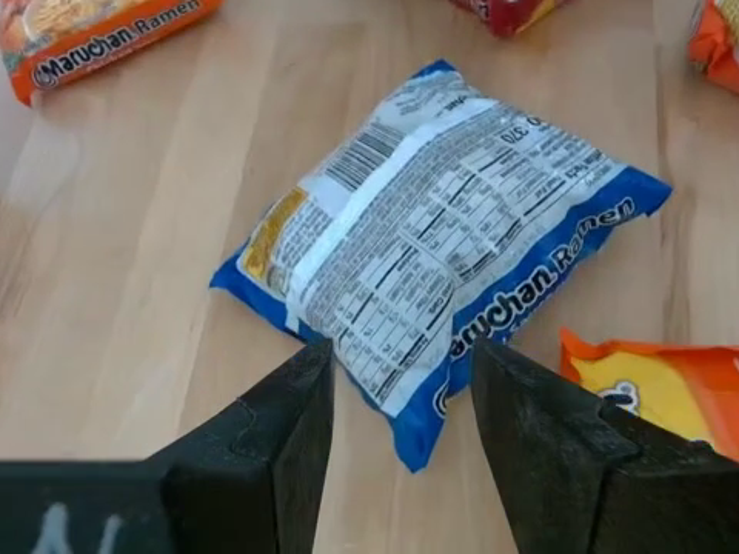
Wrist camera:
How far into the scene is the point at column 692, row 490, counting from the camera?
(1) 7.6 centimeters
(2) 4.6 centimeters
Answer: 2
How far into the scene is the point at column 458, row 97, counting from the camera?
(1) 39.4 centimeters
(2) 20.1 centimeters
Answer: 2
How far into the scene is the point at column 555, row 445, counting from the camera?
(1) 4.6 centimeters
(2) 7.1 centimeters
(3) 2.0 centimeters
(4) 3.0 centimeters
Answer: 2
